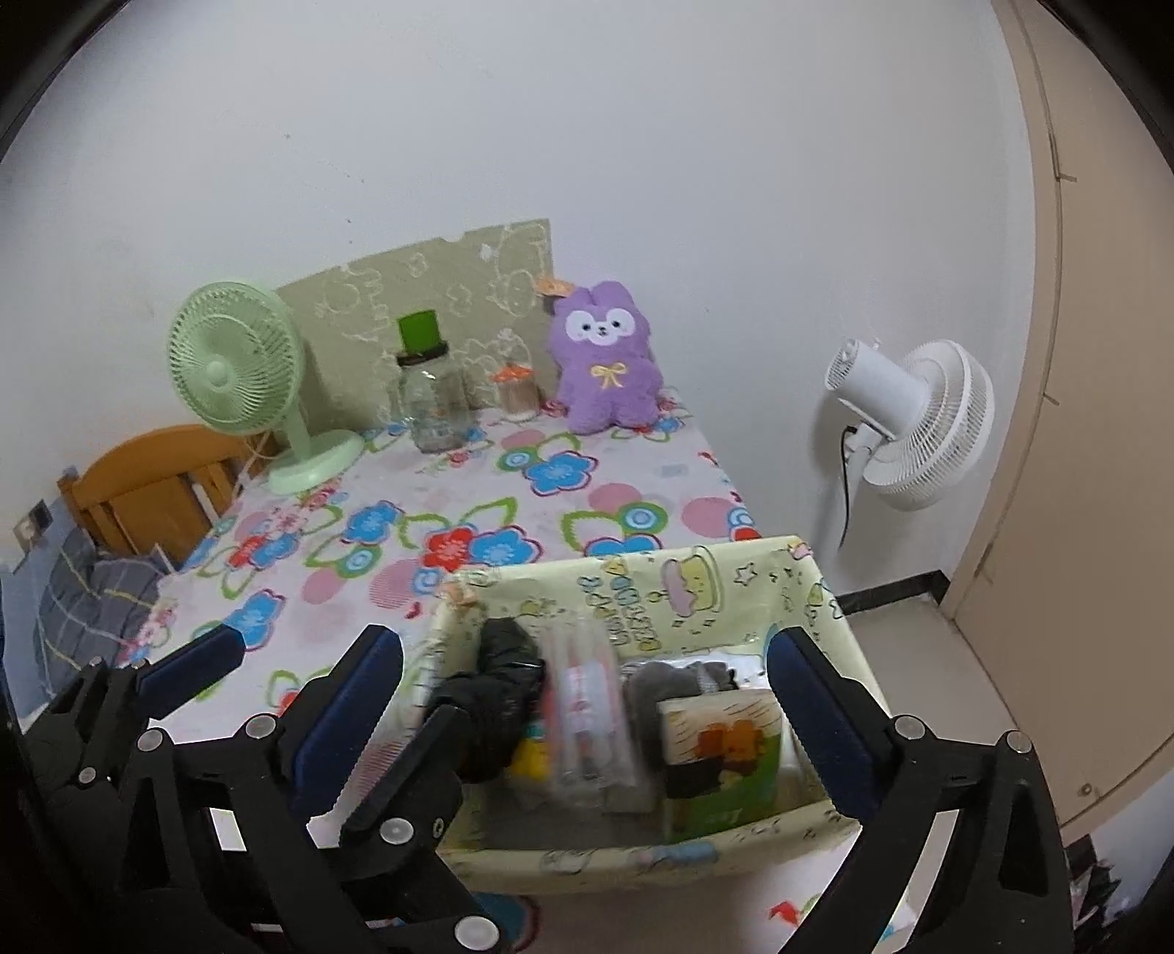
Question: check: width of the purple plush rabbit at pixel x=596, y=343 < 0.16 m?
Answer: Yes

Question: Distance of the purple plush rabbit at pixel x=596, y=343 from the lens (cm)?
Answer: Around 55.3 cm

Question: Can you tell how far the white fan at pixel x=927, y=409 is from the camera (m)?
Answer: Around 0.514 m

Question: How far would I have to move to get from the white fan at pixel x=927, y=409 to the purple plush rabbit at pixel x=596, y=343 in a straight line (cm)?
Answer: Around 49.4 cm

